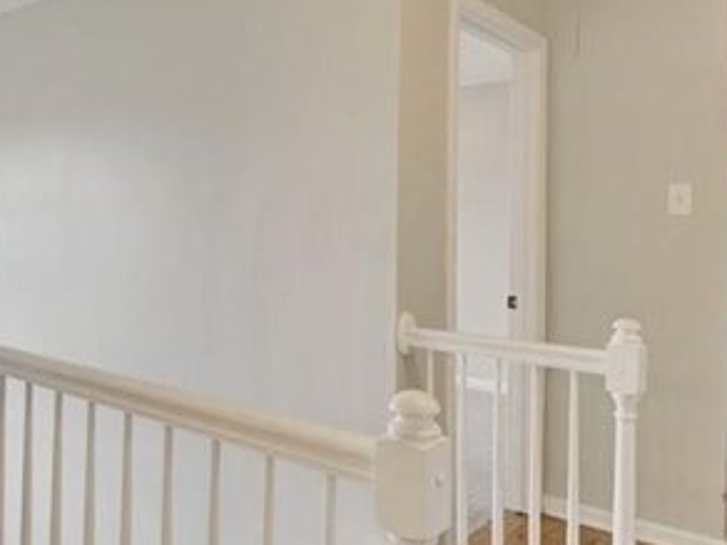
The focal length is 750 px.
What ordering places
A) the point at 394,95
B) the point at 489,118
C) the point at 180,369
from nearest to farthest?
the point at 394,95, the point at 180,369, the point at 489,118

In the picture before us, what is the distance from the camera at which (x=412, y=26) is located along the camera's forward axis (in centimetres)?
245

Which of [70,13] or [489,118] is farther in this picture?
[489,118]

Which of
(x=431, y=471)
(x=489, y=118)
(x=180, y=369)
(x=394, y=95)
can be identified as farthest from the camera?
(x=489, y=118)

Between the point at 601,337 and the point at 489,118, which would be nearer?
the point at 601,337

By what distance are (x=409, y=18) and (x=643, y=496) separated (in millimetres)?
2086

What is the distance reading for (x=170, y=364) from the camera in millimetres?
3102

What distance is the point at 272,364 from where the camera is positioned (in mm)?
2760

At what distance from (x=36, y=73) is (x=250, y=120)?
1650 mm

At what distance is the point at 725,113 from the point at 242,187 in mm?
1823

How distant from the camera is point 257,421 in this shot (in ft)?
3.98

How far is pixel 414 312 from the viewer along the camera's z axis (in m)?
2.53

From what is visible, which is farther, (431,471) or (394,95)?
(394,95)

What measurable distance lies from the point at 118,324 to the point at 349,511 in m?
1.44

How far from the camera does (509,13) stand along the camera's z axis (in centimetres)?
304

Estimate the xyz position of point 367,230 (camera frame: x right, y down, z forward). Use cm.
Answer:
(0, -14, 249)

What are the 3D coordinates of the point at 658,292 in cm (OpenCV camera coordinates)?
(113, 7, 318)

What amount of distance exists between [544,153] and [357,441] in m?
2.44

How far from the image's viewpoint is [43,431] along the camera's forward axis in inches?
145

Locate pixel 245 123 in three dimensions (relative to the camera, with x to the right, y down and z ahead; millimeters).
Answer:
(-462, -577, 2814)

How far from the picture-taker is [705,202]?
3.06m

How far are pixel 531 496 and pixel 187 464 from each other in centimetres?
156

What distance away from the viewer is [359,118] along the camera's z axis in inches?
98.4
